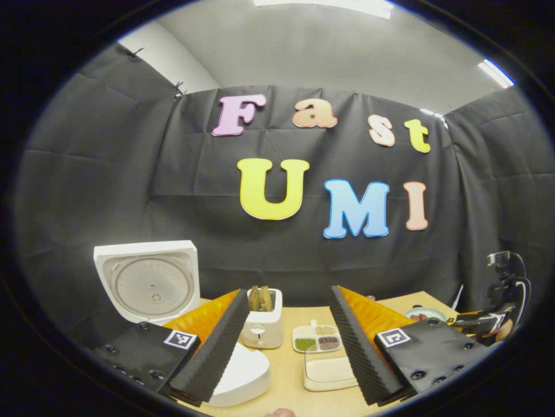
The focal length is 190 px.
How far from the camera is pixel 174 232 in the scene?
89.6 centimetres

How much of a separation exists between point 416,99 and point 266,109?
7.453 ft

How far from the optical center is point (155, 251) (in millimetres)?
325

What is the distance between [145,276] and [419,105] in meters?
3.207

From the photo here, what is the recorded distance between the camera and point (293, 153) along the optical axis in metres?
0.919

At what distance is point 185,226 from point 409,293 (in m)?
1.414

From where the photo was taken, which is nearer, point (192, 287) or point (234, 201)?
point (192, 287)

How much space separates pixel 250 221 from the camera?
902 millimetres

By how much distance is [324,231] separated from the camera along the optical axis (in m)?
0.886

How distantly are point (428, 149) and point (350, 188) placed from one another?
0.684 metres

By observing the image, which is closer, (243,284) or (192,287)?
(192,287)

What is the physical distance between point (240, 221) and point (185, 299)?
53.3 cm

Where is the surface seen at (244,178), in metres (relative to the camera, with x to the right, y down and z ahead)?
(-0.169, -0.174, 0.909)

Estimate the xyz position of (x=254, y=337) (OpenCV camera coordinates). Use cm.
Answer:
(-8.3, 47.4, 46.0)

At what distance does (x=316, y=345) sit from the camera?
0.465 m

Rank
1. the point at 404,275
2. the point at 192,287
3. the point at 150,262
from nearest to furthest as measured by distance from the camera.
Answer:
the point at 150,262 < the point at 192,287 < the point at 404,275

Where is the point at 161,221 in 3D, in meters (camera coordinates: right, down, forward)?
(-0.658, 0.080, 0.895)

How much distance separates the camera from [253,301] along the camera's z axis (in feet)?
1.812

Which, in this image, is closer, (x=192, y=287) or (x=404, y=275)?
(x=192, y=287)

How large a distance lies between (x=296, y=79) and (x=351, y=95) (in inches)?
59.73

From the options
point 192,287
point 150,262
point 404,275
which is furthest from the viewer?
point 404,275

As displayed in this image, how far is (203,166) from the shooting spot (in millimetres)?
922

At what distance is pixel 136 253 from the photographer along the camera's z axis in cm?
29.2
